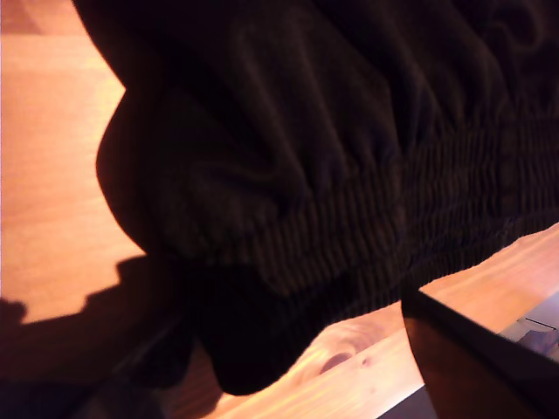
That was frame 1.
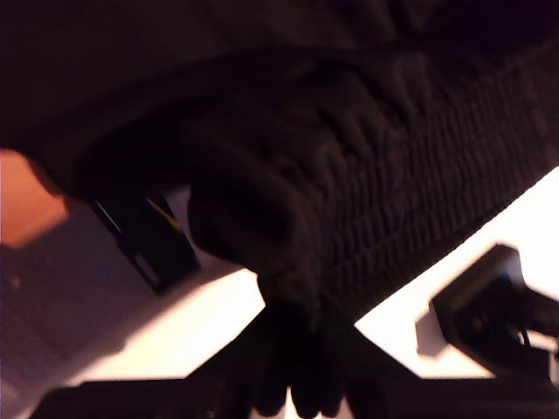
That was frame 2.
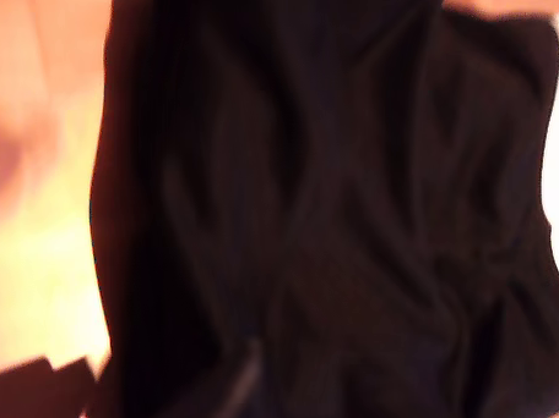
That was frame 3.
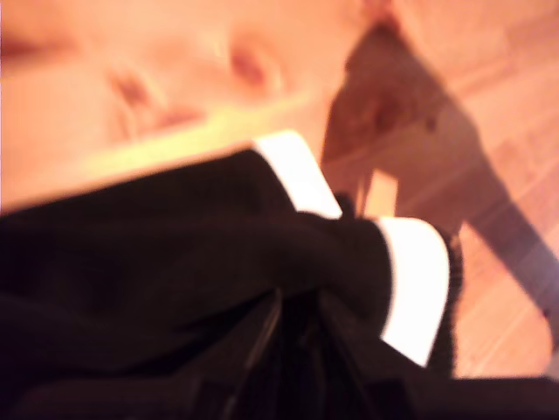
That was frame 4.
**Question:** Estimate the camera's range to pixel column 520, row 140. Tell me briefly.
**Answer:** Depth: 36.1 centimeters.

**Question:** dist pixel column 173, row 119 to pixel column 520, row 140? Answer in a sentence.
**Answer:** That's roughly 31.2 centimeters.

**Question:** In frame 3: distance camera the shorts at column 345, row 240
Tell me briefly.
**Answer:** Roughly 26.0 centimeters from the viewpoint.

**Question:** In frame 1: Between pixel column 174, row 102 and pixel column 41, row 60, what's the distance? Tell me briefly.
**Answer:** Around 3.3 centimeters.

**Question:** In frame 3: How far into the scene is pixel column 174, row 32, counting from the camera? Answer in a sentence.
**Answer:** I'd estimate 22.2 centimeters.

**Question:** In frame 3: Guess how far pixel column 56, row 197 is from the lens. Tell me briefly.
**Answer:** Depth: 19.5 centimeters.

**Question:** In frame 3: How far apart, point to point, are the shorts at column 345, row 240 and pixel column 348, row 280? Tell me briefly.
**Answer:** Roughly 1.9 centimeters in a straight line.

